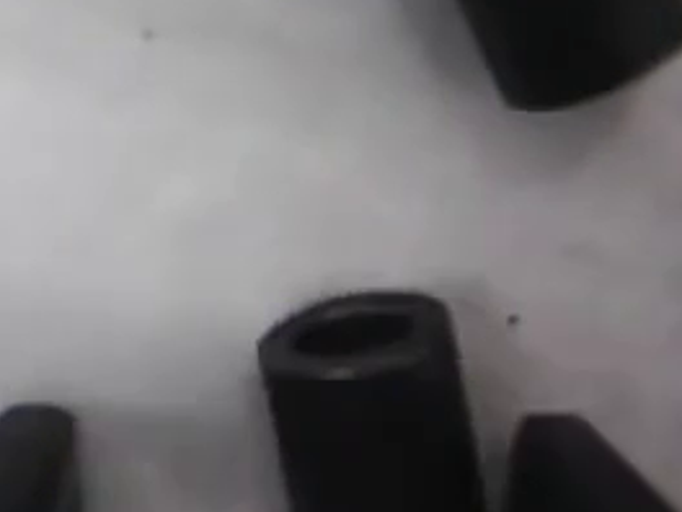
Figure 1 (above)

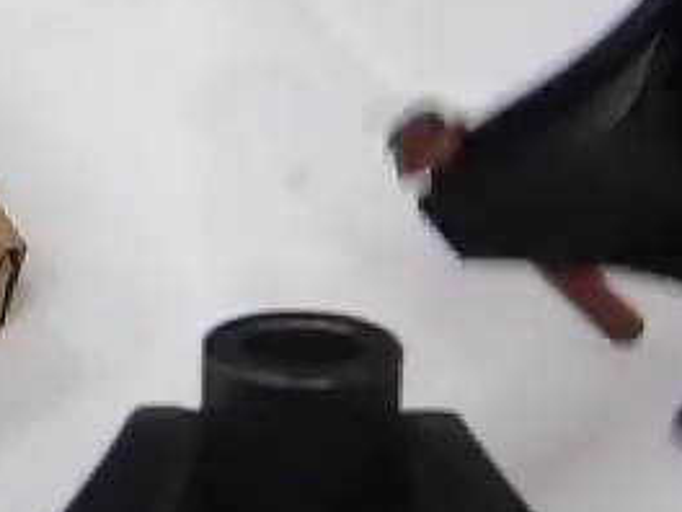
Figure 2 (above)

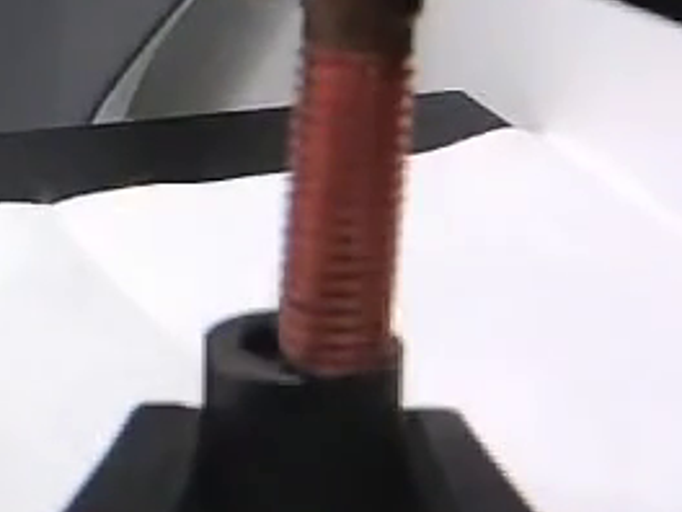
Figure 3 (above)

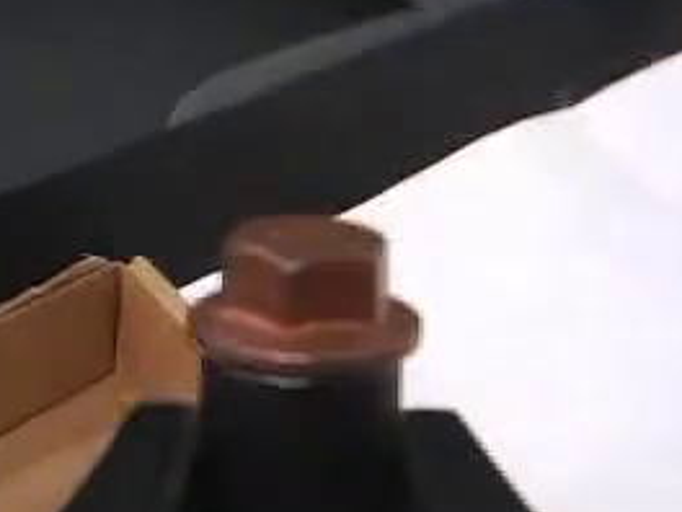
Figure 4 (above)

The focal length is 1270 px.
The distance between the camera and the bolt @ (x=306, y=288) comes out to 107 mm.
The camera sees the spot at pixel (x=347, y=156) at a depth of 434 mm.
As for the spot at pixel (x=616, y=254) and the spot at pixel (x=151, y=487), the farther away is the spot at pixel (x=616, y=254).
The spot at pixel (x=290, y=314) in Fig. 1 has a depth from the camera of 124 mm.
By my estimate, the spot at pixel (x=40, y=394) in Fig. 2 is 358 mm from the camera.
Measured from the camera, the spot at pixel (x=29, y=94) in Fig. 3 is 933 mm away.
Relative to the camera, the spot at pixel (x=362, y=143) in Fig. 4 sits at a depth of 440 mm.
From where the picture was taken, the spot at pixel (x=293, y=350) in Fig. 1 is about 116 mm away.
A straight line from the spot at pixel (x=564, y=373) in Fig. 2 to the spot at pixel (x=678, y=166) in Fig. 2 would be 196 mm long.
